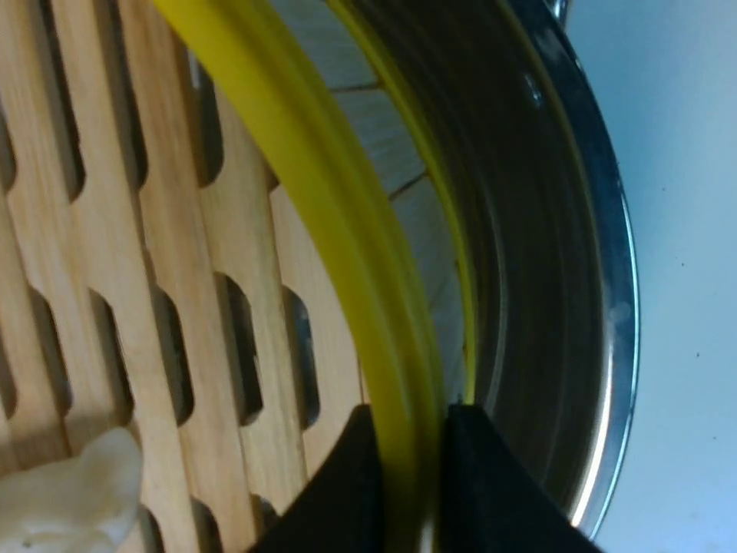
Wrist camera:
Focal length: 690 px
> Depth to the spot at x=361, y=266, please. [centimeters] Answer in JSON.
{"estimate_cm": 8.0}
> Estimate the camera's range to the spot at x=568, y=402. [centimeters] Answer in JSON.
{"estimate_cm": 16.8}
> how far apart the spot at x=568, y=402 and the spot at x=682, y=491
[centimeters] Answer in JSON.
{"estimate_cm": 9.7}
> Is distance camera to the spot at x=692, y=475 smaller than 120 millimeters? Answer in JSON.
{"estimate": false}
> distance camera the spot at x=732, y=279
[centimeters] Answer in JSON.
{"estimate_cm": 21.6}
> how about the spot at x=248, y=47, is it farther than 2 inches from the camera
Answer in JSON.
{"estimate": true}
